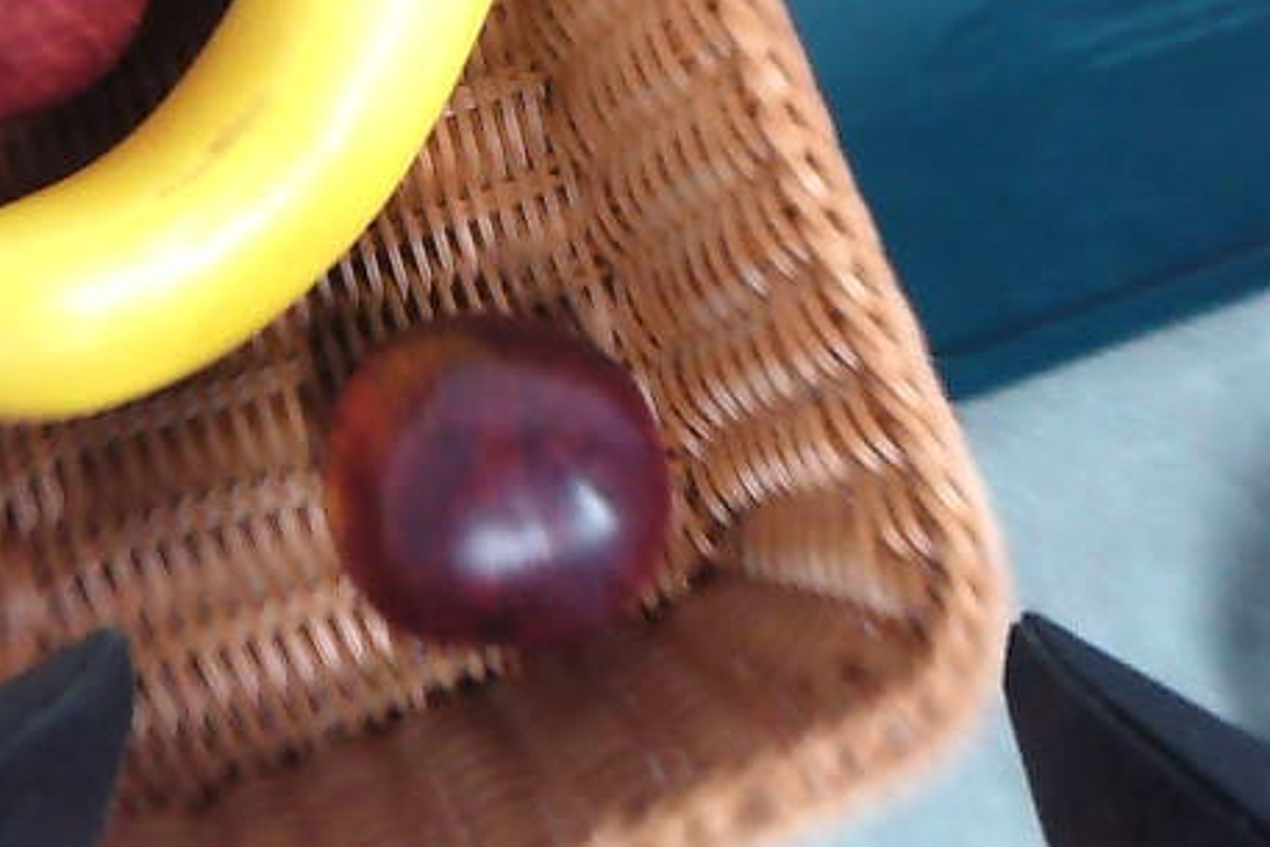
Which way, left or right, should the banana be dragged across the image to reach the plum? right
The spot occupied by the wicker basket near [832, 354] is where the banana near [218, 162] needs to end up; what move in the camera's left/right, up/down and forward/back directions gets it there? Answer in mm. 110 millimetres right, then 34 millimetres down, then 11 millimetres forward
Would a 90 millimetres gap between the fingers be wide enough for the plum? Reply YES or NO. YES
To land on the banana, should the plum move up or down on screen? up
